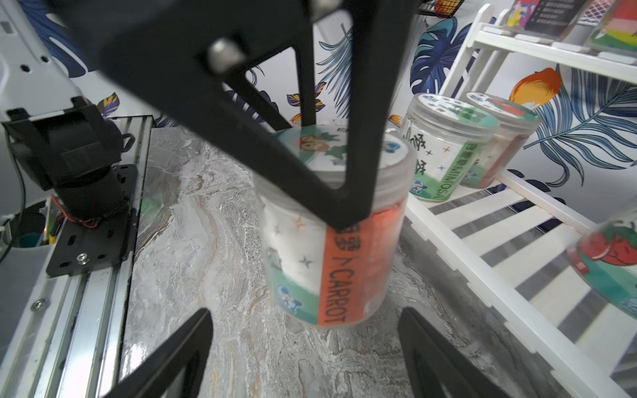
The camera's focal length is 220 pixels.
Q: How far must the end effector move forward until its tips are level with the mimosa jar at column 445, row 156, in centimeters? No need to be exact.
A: 15 cm.
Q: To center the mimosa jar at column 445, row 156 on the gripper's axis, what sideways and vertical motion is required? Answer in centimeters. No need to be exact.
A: 13 cm to the right and 2 cm up.
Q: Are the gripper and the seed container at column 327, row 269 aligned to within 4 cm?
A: Yes.
